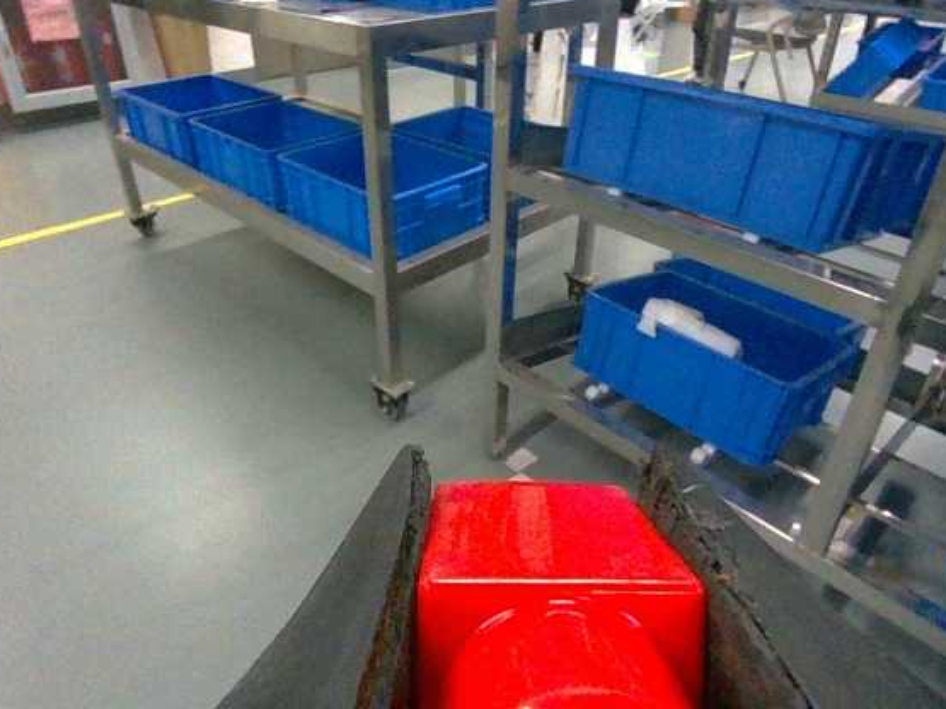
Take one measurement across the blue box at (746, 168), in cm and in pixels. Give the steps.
Physical size ≈ 17.4 cm
Edges: (735, 225), (760, 98)
Size in pixels = √((760 - 735)² + (225 - 98)²) = 129 px
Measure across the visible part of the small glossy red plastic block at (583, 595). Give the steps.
Physical size ≈ 3.0 cm
Edges: (420, 595), (704, 595)
Size in pixels = 704 - 420 = 284 px
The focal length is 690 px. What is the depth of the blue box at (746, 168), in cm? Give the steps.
Depth = focal length × physical size / size in pixels = 690 × 17.4 / 129 = 93.1 cm
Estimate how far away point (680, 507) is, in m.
0.08
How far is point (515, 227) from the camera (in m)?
1.25
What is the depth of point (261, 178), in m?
1.75
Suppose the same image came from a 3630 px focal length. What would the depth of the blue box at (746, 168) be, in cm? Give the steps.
Depth = focal length × physical size / size in pixels = 3630 × 17.4 / 129 = 489.6 cm
